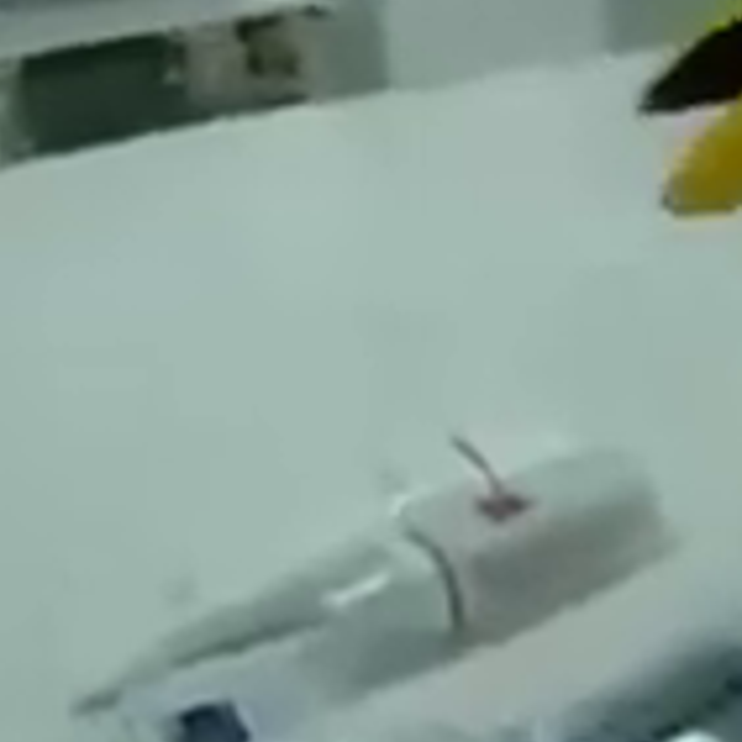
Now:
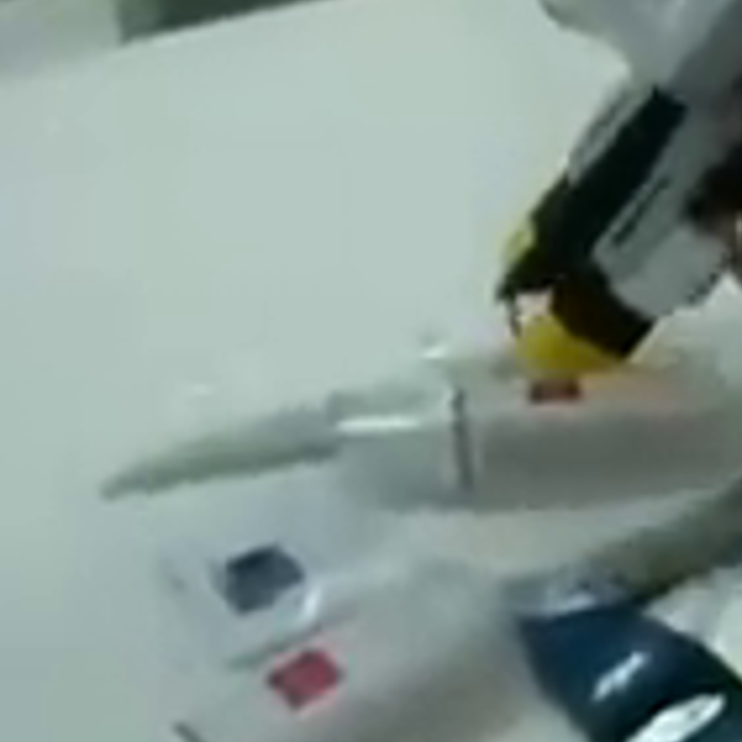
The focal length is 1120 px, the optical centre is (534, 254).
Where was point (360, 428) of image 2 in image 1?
[339, 601]
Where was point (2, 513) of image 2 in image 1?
out of view
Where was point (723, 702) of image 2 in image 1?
out of view
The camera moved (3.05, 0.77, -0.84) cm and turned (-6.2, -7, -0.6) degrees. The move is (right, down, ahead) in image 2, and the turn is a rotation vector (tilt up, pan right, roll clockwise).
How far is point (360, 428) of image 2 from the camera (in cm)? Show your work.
In image 1: (339, 601)
Lens distortion: too large to triangulate
Depth ≈ 35.0 cm
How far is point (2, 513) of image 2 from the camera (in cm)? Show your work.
In image 1: out of view, so can't triangulate
Depth ≈ 34.9 cm
